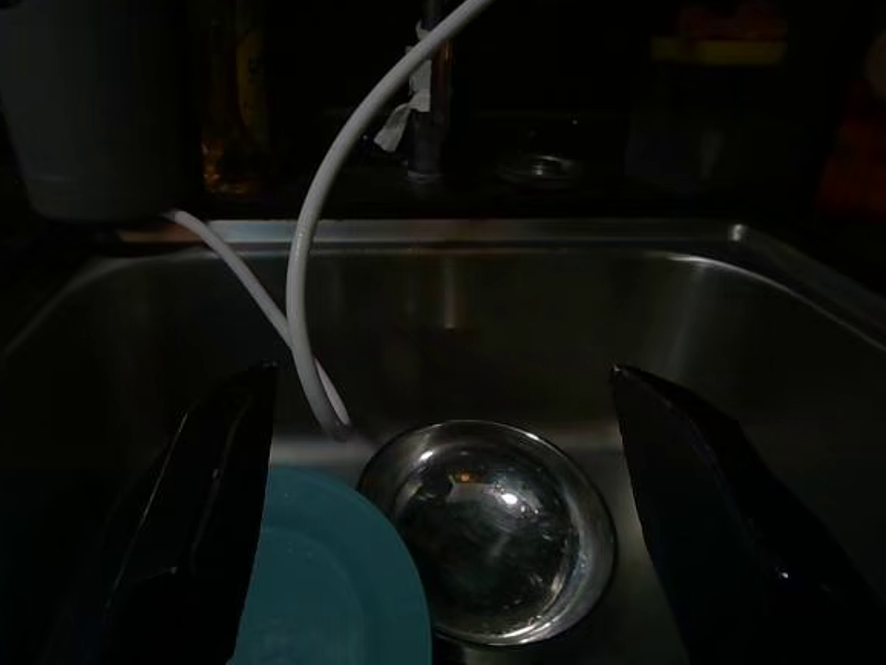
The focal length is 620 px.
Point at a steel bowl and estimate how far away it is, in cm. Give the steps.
Location: (506, 527)
Opposite edges: (442, 423), (556, 633)
Size in pixels = √((556 − 442)² + (633 − 423)²) = 239 px
Actual size ≈ 16.2 cm
Depth = focal length × actual size / size in pixels = 620 × 16.2 / 239 = 42.0 cm
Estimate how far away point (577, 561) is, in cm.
39.8
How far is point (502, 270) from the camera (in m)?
0.477
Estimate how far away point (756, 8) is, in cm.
48.7
